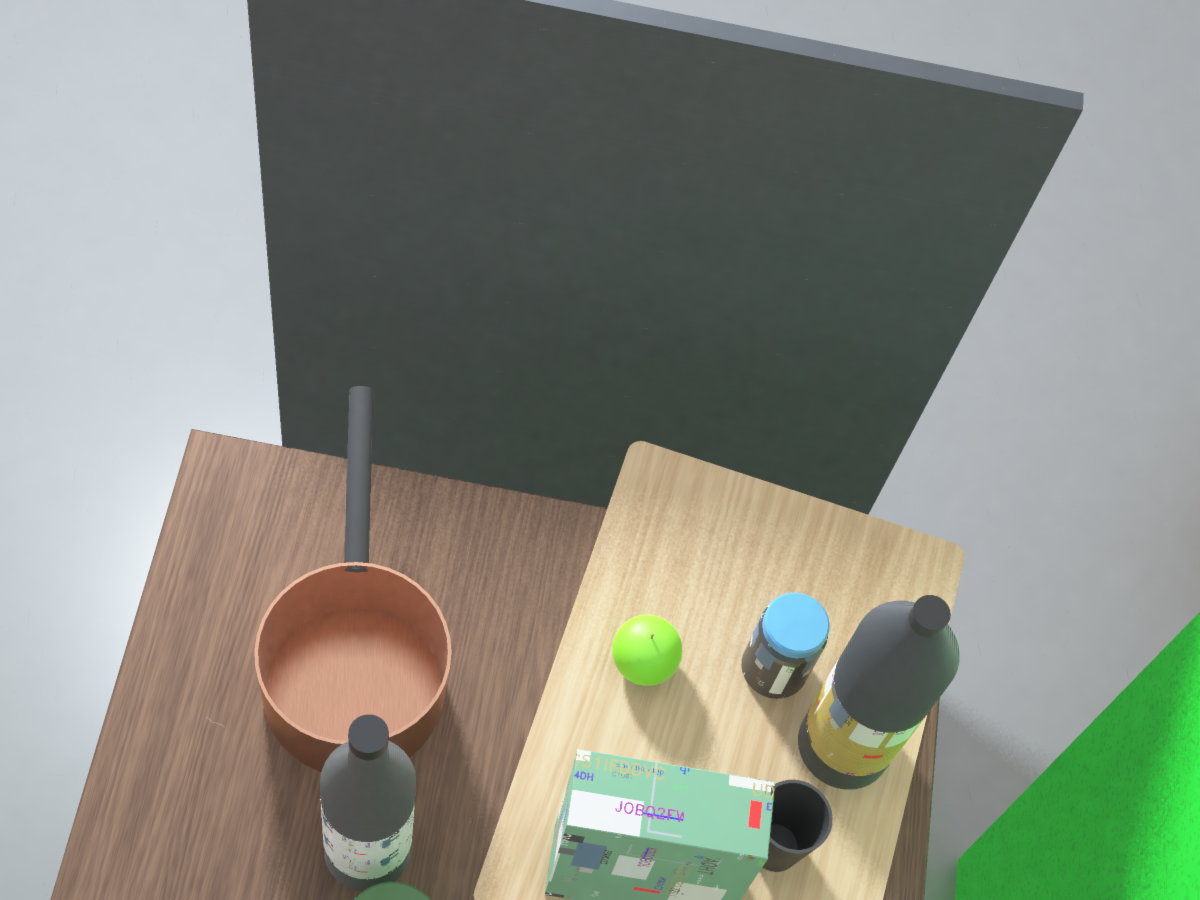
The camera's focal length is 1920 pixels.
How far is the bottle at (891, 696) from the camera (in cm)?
156.2
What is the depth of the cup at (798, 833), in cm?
164.2
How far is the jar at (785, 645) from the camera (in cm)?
172.2
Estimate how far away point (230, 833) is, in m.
1.68
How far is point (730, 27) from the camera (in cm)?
173.7
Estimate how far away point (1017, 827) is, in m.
2.38
